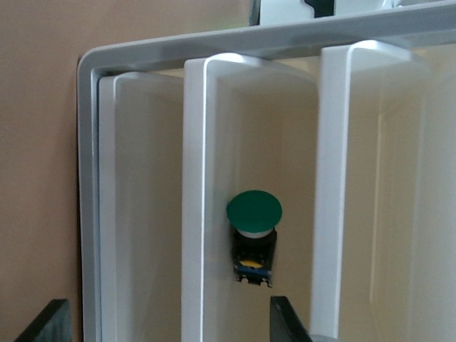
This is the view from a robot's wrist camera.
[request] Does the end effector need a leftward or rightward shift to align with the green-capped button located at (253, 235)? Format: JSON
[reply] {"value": "right"}
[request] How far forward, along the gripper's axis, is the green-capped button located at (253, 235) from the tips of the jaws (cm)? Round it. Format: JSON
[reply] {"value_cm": 7}
